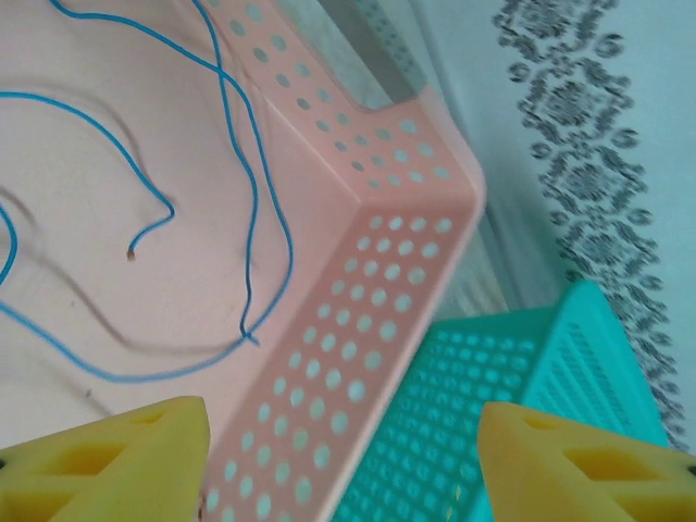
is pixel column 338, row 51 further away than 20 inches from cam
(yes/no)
no

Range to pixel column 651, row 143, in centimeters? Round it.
26

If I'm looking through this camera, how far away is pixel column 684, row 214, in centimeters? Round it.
28

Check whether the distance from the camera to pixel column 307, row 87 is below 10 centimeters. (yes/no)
no

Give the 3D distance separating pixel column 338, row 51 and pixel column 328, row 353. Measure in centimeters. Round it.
17

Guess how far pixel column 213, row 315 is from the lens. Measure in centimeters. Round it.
21

